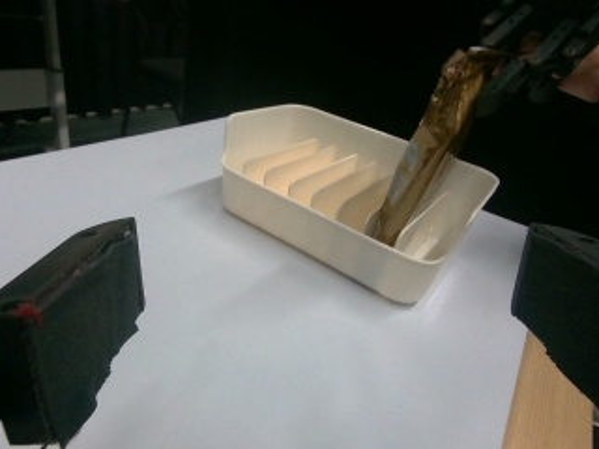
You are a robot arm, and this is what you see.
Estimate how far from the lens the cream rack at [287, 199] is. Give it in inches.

It's roughly 14 in from the lens.

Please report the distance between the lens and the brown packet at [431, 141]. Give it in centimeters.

Its depth is about 30 cm.

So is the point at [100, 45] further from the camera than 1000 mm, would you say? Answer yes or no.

Yes.

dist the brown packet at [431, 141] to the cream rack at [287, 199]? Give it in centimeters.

My estimate is 12 cm.

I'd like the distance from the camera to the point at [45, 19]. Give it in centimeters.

About 138 cm.

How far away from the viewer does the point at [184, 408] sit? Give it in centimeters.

Depth: 22 cm.

